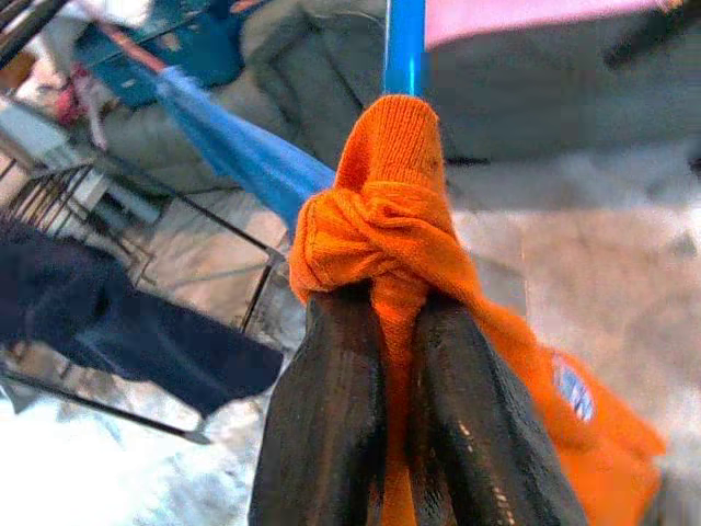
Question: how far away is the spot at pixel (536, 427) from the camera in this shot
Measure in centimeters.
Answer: 6.0

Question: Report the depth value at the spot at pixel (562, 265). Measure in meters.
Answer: 0.908

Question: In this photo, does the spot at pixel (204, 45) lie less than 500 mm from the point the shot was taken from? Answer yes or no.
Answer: no

